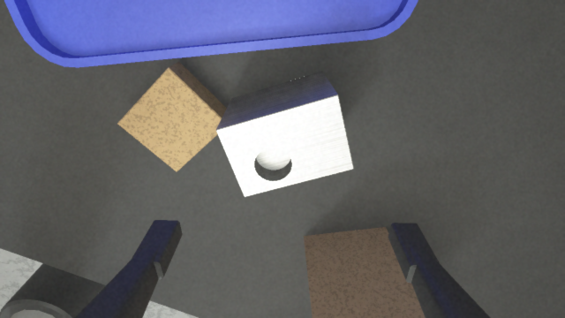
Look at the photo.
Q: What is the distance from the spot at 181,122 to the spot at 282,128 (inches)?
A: 3.7
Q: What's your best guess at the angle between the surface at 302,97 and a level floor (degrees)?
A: 90
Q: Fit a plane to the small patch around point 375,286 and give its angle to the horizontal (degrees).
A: 90
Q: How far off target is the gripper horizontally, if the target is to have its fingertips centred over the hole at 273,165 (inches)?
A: 0.8
